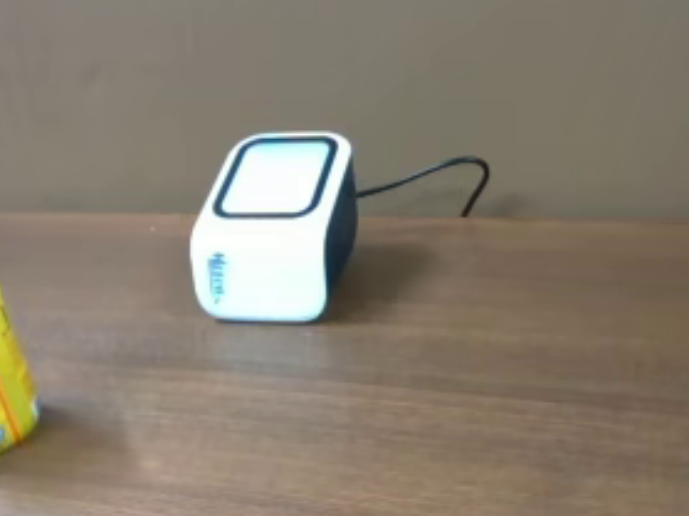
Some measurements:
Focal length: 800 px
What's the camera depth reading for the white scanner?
0.506 m.
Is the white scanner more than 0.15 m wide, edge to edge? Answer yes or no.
No.
